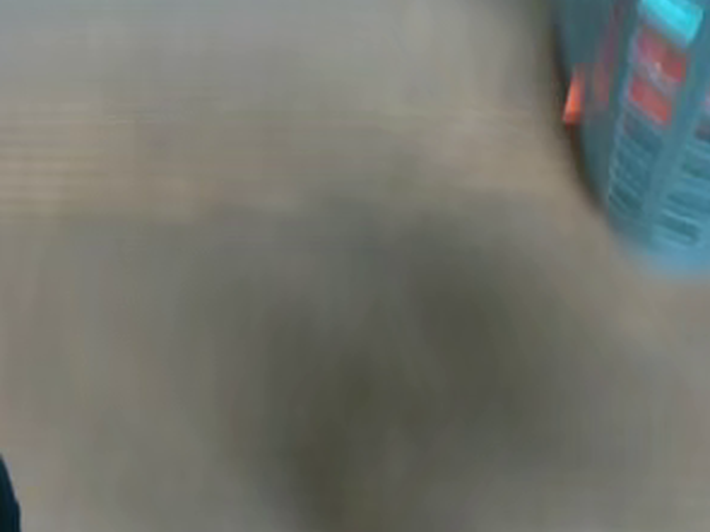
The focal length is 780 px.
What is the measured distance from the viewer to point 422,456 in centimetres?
33.2

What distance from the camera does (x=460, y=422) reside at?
0.34 m

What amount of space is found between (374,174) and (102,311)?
0.489 ft

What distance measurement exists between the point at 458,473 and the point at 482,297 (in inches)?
3.23

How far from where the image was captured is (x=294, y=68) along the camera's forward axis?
0.44 meters

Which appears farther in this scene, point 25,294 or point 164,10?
point 164,10

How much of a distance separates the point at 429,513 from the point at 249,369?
3.98 inches

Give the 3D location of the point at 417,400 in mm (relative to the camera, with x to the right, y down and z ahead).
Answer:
(27, 58, 344)

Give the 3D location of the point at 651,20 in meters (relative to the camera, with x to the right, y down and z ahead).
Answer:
(0.090, -0.075, 0.230)

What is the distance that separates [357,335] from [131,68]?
0.21 m

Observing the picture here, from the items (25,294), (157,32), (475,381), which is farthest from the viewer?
(157,32)

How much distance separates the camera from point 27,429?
1.149 ft

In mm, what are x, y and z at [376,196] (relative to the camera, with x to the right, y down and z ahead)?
(11, -36, 396)

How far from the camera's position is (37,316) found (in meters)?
0.38

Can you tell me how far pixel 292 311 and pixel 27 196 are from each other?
0.520 feet

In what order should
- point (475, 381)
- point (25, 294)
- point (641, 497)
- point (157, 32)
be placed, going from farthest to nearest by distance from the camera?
point (157, 32) → point (25, 294) → point (475, 381) → point (641, 497)

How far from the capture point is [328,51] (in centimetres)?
44.6

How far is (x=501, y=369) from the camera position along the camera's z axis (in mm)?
347

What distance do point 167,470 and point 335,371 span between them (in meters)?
0.08

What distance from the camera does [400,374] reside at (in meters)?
0.35

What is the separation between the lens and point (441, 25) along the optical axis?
1.473ft

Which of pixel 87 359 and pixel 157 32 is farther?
pixel 157 32
